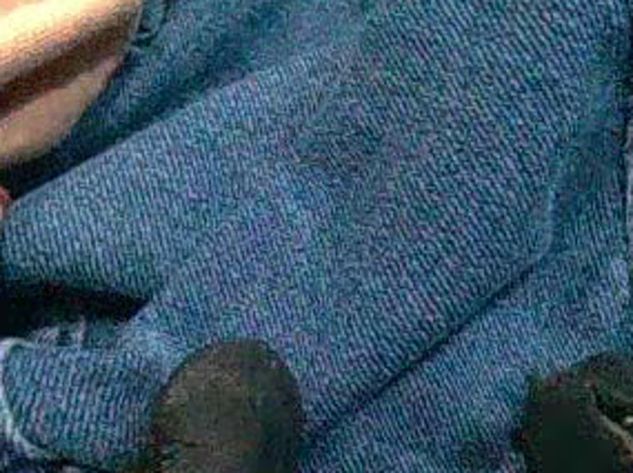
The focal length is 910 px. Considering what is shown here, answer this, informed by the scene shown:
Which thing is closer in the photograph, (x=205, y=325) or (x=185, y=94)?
(x=205, y=325)

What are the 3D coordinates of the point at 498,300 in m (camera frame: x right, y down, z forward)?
(0.023, 0.008, 0.111)

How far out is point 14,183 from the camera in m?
0.14

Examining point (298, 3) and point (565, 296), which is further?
point (298, 3)

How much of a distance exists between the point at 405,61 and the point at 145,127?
4.8 cm

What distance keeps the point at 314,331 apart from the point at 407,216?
0.058ft

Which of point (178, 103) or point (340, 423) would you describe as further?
point (178, 103)

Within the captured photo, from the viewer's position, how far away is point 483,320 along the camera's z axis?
4.33 inches

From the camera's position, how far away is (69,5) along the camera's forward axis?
0.12 meters

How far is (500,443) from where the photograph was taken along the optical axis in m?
0.10

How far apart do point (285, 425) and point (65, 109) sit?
61 mm

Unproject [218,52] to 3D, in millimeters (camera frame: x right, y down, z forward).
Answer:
(-15, -28, 143)

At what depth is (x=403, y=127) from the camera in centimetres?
10.9

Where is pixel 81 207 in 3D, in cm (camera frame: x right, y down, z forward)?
(-3.1, -0.4, 12.0)

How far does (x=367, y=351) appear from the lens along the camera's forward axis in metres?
0.10

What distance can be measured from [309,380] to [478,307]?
0.02m

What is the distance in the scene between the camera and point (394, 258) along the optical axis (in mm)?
107

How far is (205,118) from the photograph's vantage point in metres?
0.13

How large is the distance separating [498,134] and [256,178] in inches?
1.28

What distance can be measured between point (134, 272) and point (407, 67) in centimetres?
4.3

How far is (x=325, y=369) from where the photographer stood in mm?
106
